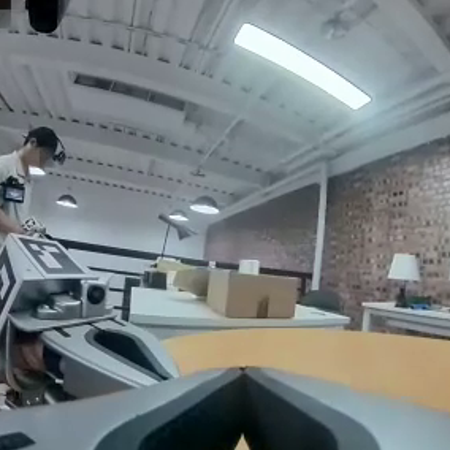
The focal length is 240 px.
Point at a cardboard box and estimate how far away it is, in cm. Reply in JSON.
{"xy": [233, 293], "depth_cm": 65.2}
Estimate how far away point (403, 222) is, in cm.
204.8
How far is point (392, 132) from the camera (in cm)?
221.5
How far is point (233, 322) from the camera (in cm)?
62.7
